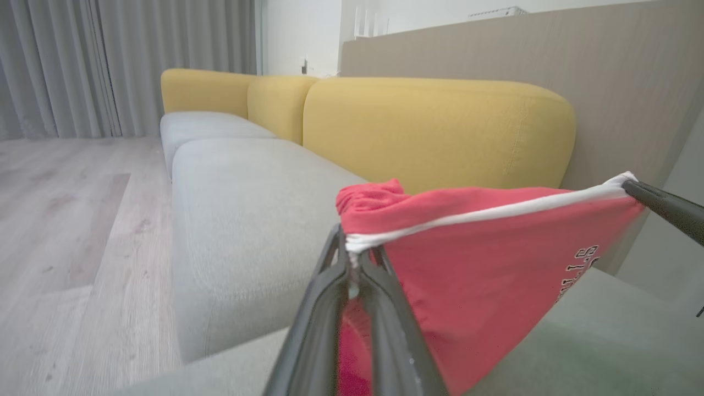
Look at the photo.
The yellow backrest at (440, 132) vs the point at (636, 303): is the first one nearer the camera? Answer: no
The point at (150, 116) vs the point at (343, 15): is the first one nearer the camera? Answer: no
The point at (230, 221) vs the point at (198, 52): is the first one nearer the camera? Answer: yes
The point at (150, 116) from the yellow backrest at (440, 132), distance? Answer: approximately 3189 millimetres
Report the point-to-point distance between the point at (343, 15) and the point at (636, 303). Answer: approximately 1762 millimetres
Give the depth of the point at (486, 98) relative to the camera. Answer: approximately 621 millimetres
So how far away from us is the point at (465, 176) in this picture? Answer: approximately 656 millimetres
